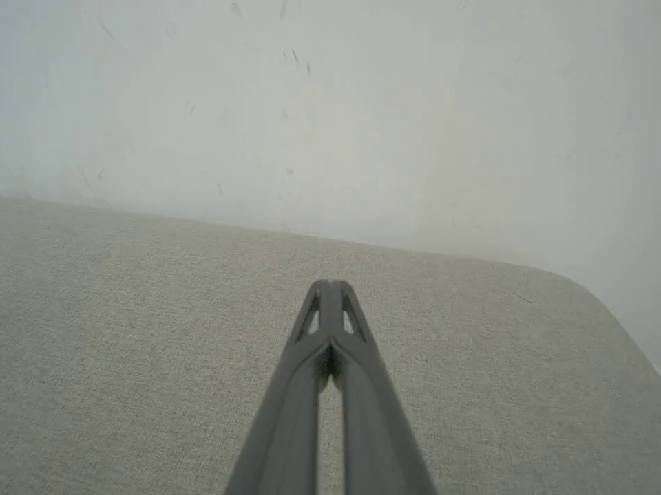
**Question:** From where the camera stands, is point (x=8, y=58) or point (x=86, y=364) closer?
(A) point (x=86, y=364)
(B) point (x=8, y=58)
**Answer:** A

**Question:** What's the camera depth reading for point (x=372, y=128)?
(A) 958 millimeters
(B) 496 millimeters
(C) 257 millimeters
**Answer:** B

**Question:** Tell me the distance between point (x=12, y=319) and point (x=8, y=58).
(A) 1091 millimeters
(B) 510 millimeters
**Answer:** B

**Question:** In this photo, does point (x=54, y=122) lie less than 1000 millimeters from the point the shot was taken from?
(A) Yes
(B) No
**Answer:** A

**Question:** Report the depth value at point (x=501, y=337).
(A) 446 millimeters
(B) 310 millimeters
**Answer:** B

